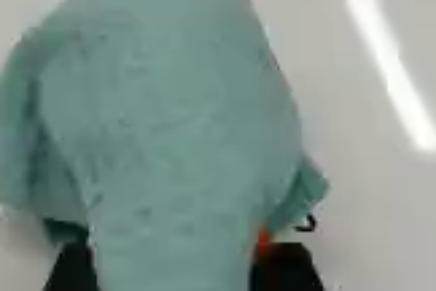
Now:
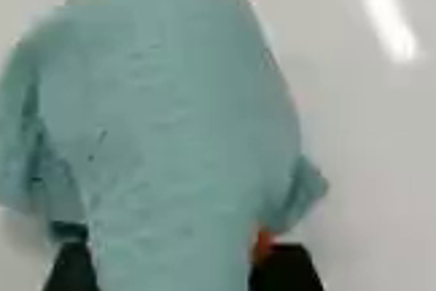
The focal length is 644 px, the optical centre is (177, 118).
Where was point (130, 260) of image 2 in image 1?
moved
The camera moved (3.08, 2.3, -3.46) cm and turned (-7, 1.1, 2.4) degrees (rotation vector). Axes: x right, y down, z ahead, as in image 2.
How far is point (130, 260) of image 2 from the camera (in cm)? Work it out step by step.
Same point in image 1: it moved, so can't triangulate
Estimated depth ≈ 14.6 cm
